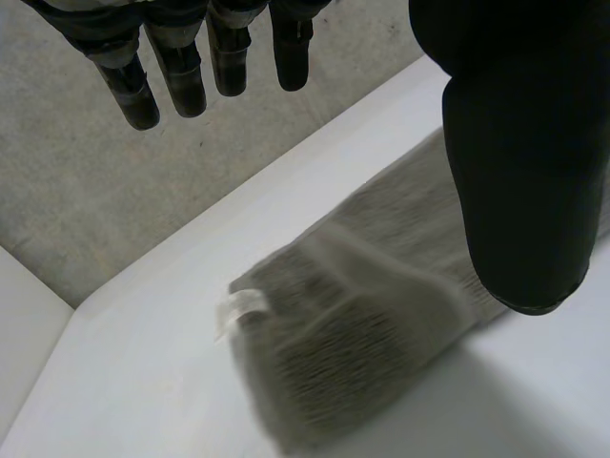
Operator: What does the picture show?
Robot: A black robotic hand is above a grey towel with a small white tag, lying on a smooth white surface.
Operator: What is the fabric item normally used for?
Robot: drying or wiping things
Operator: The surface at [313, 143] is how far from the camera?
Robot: About 65.4 cm.
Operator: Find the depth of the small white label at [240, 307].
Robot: About 33.4 cm.
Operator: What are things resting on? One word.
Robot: table
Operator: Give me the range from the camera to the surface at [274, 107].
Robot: About 68.1 cm.
